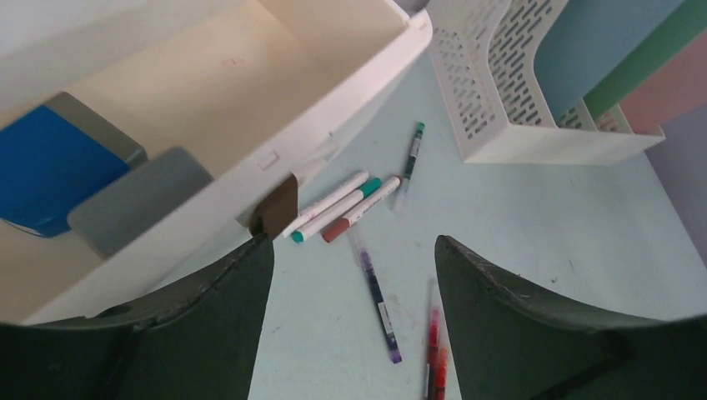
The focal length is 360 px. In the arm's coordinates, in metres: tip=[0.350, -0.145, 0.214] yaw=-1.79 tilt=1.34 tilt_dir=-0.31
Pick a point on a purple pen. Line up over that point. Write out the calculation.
Purple pen: at (354, 235)
Going straight down, the gripper lands at: (271, 313)
Gap right in the picture ≈ 0.080 m
Gap up in the picture ≈ 0.086 m
Picture right, in the arm's axes = (cos(yaw), sin(yaw)) = (cos(-1.79), sin(-1.79)) = (-0.217, -0.976)
Picture up, in the arm's axes = (-sin(yaw), cos(yaw)) = (0.976, -0.217)
Move = gap right * picture right + gap up * picture up = 0.080 * (-0.217, -0.976) + 0.086 * (0.976, -0.217) = (0.067, -0.097) m
New position = tip + move = (0.350, -0.145) + (0.067, -0.097) = (0.417, -0.242) m
Length of the move = sqrt(0.067^2 + (-0.097)^2) = 0.118 m
Already lined up (within 0.02 m)? 0.118 >= 0.02, so no
